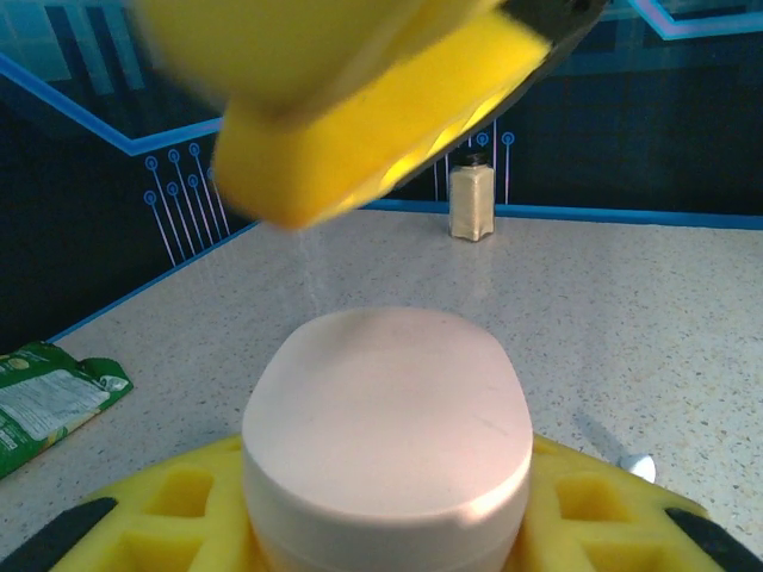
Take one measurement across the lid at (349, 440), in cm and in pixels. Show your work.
Real size ≈ 3.5 cm
Opposite edges: (243, 440), (531, 440)
Size in pixels = 531 − 243 = 288 px
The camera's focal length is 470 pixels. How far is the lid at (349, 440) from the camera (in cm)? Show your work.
Distance from the camera = focal length × real size ÷ size in pixels = 470 × 3.5 ÷ 288 = 5.7 cm
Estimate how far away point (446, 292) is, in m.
0.46
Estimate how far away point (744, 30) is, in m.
0.50
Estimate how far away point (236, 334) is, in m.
0.43
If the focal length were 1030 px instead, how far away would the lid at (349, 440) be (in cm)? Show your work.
Distance from the camera = focal length × real size ÷ size in pixels = 1030 × 3.5 ÷ 288 = 12.5 cm
